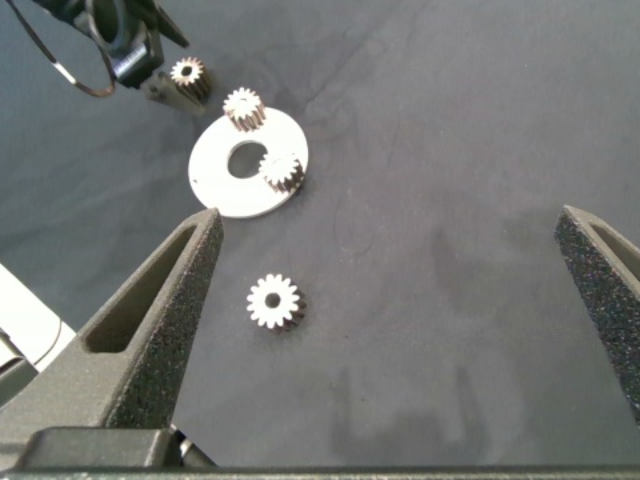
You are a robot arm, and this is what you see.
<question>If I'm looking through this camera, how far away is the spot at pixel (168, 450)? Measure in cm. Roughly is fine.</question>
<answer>6 centimeters.</answer>
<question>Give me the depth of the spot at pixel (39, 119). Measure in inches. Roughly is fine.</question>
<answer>23 inches.</answer>
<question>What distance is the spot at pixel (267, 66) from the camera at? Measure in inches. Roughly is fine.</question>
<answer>21 inches.</answer>
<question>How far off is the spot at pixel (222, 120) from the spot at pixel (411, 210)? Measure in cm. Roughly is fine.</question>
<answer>25 centimeters.</answer>
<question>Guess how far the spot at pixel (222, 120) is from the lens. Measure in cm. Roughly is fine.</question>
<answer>52 centimeters.</answer>
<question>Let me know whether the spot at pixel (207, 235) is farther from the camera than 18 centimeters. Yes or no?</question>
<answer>No.</answer>
